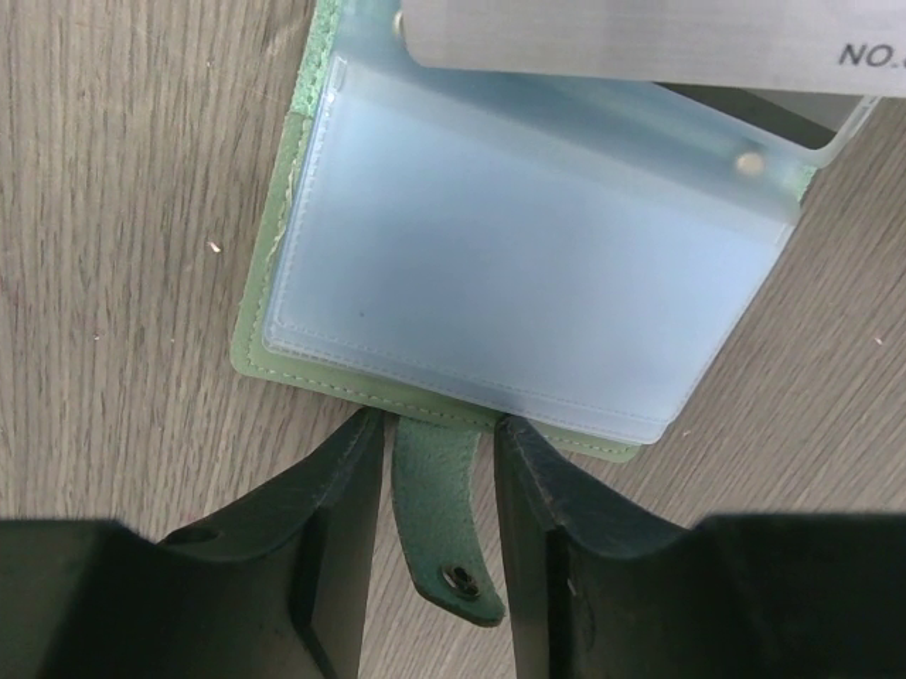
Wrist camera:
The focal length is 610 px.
Input: Where along the depth axis is the sage-green card holder near (281, 303), counting from the camera, in cm? No need to be exact.
Output: Close to 12 cm.
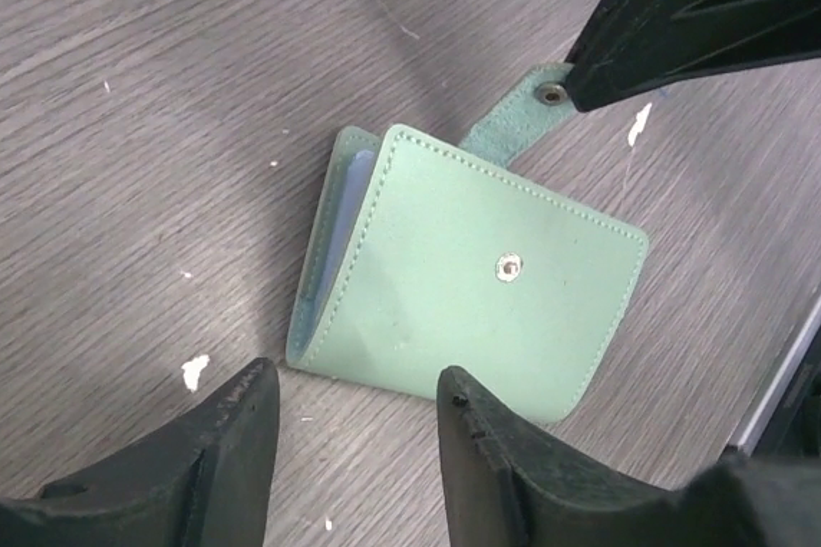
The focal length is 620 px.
Input: Where along the depth axis is the card holder near (475, 290), counting from the camera, in cm? No need to be exact.
Output: Close to 18 cm.
